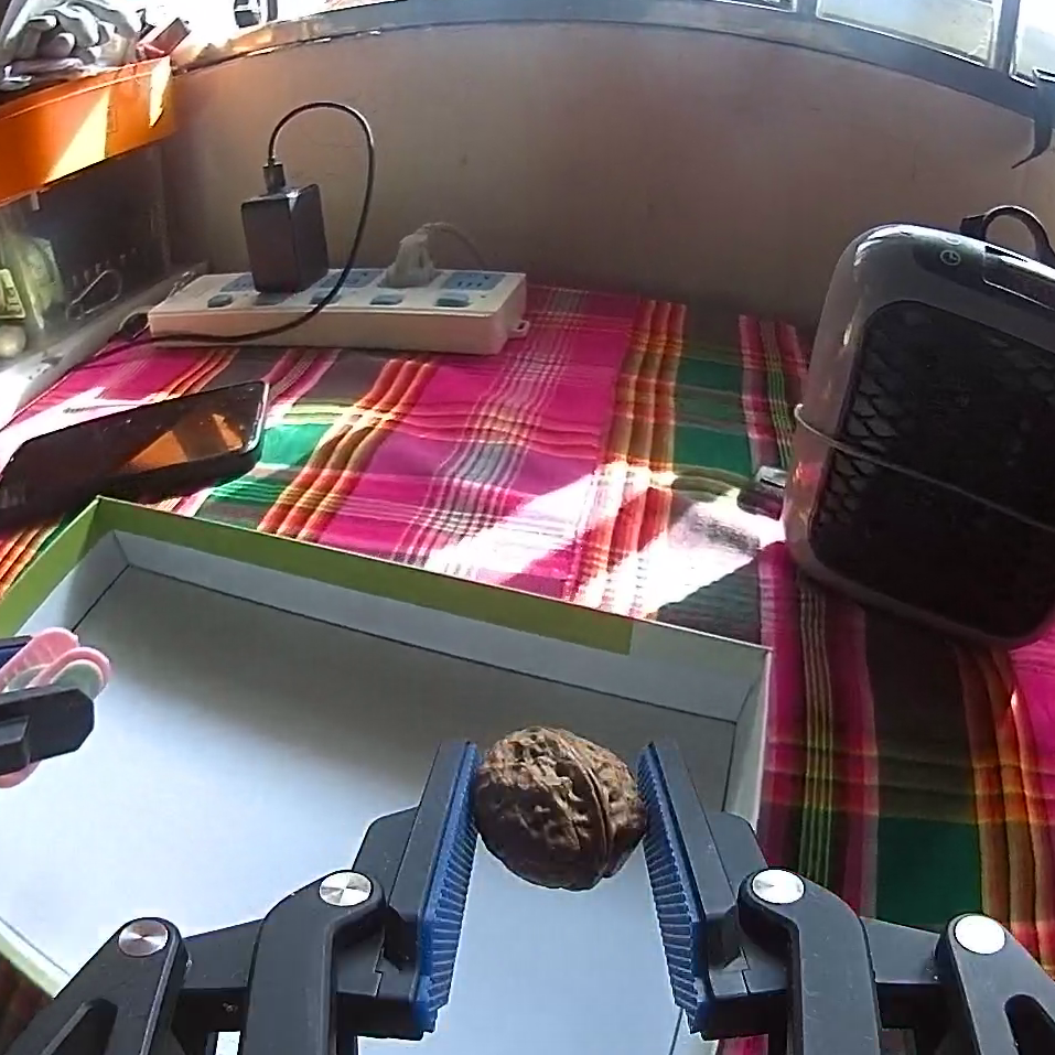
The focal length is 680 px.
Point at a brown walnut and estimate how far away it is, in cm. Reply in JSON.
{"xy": [558, 815], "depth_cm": 9.6}
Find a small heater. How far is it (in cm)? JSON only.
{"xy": [965, 444], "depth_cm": 17.2}
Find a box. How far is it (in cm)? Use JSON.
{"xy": [358, 567], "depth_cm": 19.4}
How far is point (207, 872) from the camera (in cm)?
15.6
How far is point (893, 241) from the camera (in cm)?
16.2
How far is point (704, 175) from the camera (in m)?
0.39
